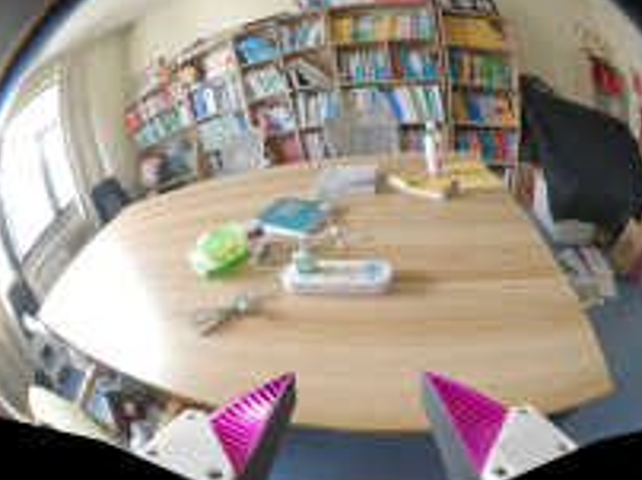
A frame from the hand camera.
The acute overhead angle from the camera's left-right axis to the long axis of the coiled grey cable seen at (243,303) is 27°.
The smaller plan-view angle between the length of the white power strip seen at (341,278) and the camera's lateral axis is 13°.
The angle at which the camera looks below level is 32°.
